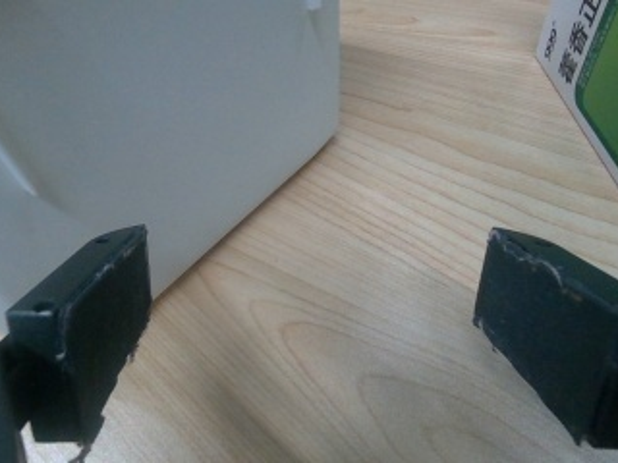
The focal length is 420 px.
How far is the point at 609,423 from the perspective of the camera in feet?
0.23

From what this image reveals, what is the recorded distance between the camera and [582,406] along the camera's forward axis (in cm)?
7.1

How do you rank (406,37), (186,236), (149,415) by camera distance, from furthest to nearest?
(406,37) > (186,236) > (149,415)

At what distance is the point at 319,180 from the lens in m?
0.18

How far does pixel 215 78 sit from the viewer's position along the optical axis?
121 millimetres

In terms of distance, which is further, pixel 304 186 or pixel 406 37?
pixel 406 37

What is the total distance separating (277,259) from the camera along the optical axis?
157 mm

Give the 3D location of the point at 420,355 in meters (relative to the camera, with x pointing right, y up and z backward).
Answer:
(0.033, -0.037, -0.129)

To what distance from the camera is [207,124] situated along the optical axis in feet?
0.42

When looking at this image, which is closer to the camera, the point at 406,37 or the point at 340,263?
the point at 340,263

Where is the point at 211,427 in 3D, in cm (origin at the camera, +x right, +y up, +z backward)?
(-2.8, -5.6, -11.8)

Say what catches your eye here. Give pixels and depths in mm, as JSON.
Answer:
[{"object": "box wall", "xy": [105, 116], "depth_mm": 98}]

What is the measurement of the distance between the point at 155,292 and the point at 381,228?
8.7 centimetres

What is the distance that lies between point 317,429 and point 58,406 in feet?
0.24

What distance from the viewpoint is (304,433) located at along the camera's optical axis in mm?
116

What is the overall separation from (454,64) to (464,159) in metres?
0.08

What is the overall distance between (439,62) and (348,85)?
5.4cm

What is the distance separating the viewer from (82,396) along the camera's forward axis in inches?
2.52
